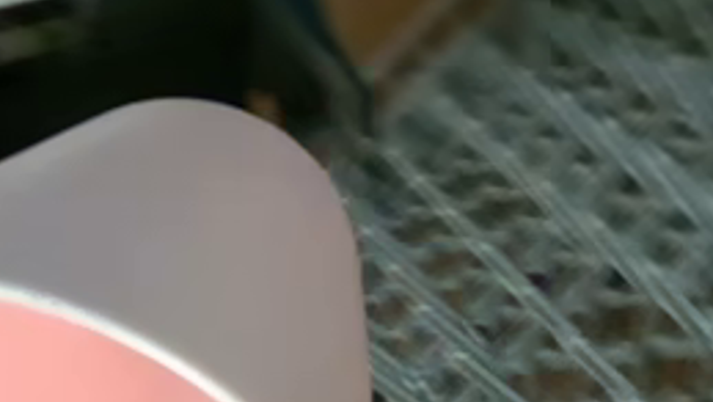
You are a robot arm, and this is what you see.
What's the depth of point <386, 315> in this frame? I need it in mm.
About 687 millimetres
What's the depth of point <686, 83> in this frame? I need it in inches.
About 23.8 inches
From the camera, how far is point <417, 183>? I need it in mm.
About 761 millimetres
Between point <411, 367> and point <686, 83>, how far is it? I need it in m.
About 0.273 metres
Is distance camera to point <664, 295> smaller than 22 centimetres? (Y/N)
N
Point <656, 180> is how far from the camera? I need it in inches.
About 23.2 inches
